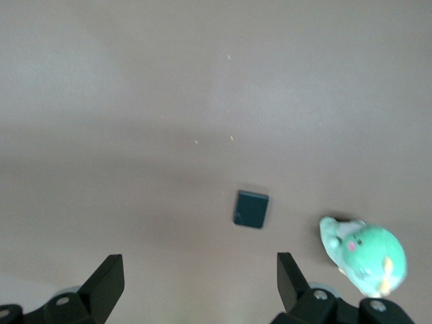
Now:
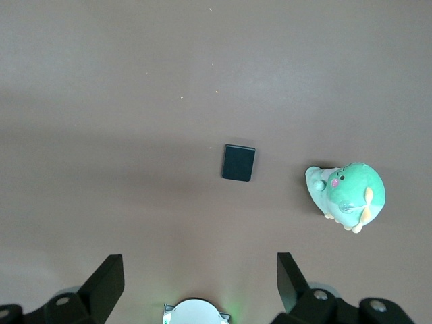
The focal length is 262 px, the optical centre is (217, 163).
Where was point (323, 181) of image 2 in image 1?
[339, 239]
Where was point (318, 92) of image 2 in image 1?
[336, 143]
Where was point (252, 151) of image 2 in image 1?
[266, 200]
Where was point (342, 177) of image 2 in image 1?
[359, 242]
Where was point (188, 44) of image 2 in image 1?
[205, 89]
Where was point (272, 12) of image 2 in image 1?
[291, 61]
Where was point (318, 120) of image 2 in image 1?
[335, 170]
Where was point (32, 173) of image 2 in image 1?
[45, 207]
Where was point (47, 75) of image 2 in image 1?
[65, 115]
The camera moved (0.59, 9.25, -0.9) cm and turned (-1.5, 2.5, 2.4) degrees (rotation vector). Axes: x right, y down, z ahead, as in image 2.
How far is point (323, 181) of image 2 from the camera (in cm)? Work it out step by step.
In image 1: (339, 239)
Lens distortion: small
Corrected for the turn = (339, 239) rotated by (1.5, -2.5, -2.4) degrees = (327, 225)
Shift in y = 225 - 181 = 44 px
Pixels from centre = 225 - 163 = 62 px
Depth = (focal length × move down - pixels from centre × move ahead) / shift = (262 × 9.25 - 62 × (-0.9)) / 44 = (2423.5 - (-55.8)) / 44 = 2479.3 / 44 = 56.3 cm
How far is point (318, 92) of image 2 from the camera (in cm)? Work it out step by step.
In image 1: (336, 143)
Lens distortion: small
Corrected for the turn = (336, 143) rotated by (1.5, -2.5, -2.4) degrees = (322, 132)
Shift in y = 132 - 92 = 40 px
Pixels from centre = 132 - 163 = -31 px
Depth = (focal length × move down - pixels from centre × move ahead) / shift = (262 × 9.25 - (-31) × (-0.9)) / 40 = (2423.5 - 27.9) / 40 = 2395.6 / 40 = 59.9 cm
